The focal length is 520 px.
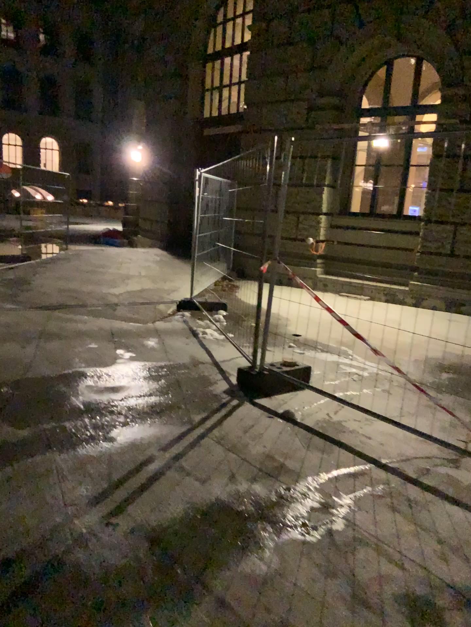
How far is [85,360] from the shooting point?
14.9 feet

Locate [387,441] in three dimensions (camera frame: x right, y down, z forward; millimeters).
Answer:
(998, 877, 3406)

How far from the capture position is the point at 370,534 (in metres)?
2.35

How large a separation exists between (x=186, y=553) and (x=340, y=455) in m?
1.32

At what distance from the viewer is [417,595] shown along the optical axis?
199 centimetres

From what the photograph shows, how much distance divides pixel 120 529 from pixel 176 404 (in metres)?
1.53

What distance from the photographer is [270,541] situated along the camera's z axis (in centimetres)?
224

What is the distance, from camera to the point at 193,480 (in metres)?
2.70

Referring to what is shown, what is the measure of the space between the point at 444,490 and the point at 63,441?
7.00ft

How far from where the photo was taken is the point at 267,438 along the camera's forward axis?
3.30 metres

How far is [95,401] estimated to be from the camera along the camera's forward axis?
3635 mm

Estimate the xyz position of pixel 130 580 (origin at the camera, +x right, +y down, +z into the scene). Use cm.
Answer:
(-39, 102, 195)

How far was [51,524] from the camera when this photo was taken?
7.27ft

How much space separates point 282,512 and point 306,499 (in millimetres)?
186

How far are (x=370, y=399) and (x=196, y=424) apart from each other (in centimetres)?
151

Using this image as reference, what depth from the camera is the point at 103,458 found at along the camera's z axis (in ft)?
9.29

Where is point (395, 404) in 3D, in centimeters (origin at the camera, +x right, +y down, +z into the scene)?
(126, 77, 411)
